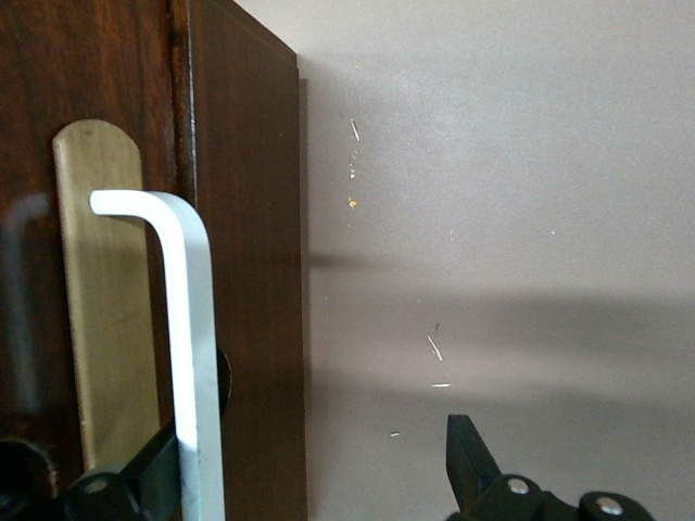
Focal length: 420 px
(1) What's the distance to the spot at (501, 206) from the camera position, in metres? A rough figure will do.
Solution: 0.24
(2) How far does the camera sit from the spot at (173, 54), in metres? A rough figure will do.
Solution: 0.16
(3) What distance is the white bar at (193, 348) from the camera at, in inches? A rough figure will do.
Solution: 5
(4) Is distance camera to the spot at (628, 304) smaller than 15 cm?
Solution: No.
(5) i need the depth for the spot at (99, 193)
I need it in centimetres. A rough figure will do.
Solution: 12
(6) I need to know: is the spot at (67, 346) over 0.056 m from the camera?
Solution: Yes.
